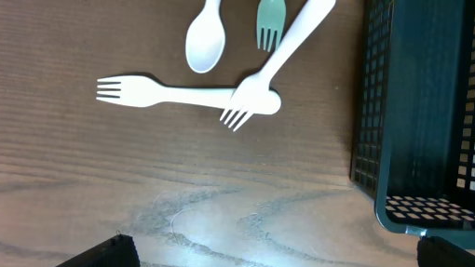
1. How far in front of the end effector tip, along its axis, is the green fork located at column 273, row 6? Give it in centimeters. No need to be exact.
23
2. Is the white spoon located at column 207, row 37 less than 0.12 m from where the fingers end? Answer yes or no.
no
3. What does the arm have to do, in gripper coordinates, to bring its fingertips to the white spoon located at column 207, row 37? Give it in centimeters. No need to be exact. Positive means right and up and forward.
(-6, 4, 21)
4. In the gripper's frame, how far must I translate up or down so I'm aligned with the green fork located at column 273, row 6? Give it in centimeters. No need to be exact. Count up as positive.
6
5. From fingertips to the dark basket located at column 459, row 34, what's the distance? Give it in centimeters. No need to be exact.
31
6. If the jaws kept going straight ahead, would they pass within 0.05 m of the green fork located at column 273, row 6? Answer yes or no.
no
